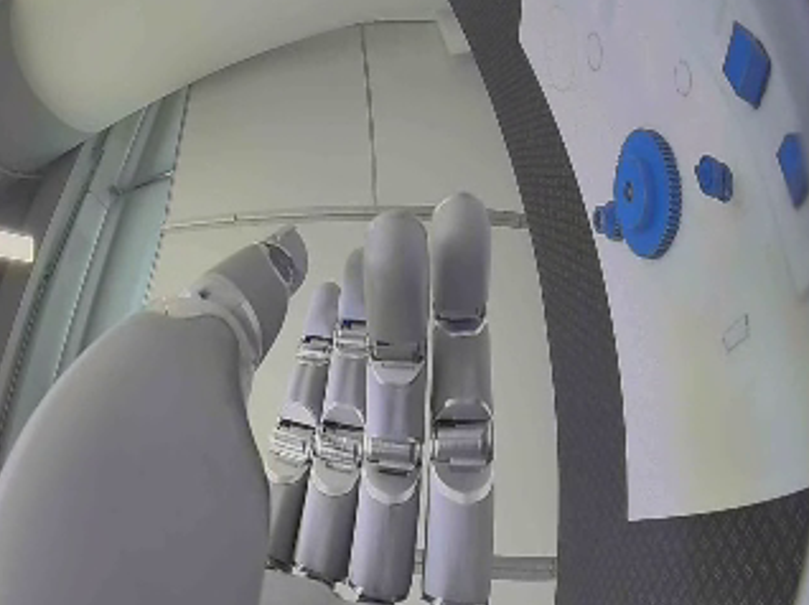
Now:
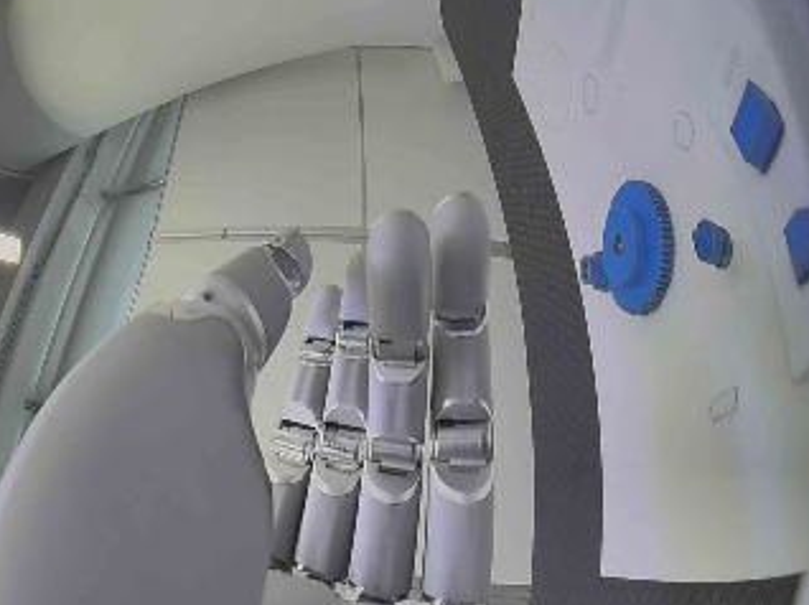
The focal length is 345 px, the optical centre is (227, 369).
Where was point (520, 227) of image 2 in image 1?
[533, 188]
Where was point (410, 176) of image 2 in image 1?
[420, 150]
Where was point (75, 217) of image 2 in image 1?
[85, 213]
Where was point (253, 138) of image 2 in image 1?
[260, 122]
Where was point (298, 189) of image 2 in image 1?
[309, 170]
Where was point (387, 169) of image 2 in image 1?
[397, 144]
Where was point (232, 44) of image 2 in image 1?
[236, 30]
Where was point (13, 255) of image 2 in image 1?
[27, 254]
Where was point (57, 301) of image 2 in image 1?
[71, 297]
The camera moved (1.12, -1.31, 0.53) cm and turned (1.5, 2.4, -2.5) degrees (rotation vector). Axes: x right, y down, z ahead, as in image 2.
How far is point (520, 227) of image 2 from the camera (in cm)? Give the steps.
In image 1: (533, 188)
Lens distortion: too large to triangulate
Depth ≈ 29.5 cm
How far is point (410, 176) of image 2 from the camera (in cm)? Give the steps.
In image 1: (420, 150)
Lens distortion: too large to triangulate
Depth ≈ 105.3 cm
